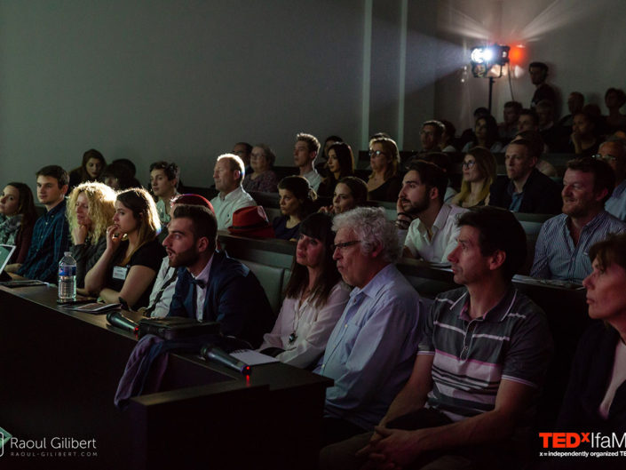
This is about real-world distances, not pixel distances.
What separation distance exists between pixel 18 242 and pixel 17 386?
2214 mm

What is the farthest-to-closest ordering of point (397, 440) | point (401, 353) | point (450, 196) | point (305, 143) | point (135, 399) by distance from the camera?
1. point (305, 143)
2. point (450, 196)
3. point (401, 353)
4. point (397, 440)
5. point (135, 399)

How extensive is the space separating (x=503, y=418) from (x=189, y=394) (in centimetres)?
82

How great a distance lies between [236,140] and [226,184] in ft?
9.68

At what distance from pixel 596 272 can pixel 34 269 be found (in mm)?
3786

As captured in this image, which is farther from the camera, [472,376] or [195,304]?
[195,304]

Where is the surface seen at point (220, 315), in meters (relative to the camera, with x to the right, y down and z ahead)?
(-0.35, 0.31, 2.66)

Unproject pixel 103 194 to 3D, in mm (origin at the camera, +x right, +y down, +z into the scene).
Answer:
(-1204, -235, 4008)

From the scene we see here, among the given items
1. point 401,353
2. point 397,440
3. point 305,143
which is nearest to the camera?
point 397,440

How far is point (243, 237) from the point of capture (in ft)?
11.8

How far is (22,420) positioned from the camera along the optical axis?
2.99m

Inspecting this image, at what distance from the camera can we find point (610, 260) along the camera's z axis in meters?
1.70

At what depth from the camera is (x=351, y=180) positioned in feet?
13.6

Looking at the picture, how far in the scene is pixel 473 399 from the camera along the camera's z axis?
192 cm

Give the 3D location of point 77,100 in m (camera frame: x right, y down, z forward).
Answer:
(-2.44, -1.39, 7.22)

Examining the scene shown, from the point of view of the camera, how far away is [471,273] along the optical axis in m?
1.97

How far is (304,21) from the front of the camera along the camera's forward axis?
8.76 m

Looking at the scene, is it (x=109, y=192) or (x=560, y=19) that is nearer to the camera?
(x=109, y=192)

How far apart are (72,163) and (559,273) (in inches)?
215

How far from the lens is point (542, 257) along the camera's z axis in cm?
331

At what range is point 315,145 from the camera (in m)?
6.72

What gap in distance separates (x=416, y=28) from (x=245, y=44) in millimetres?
2442

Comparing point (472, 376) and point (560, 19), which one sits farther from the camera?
point (560, 19)
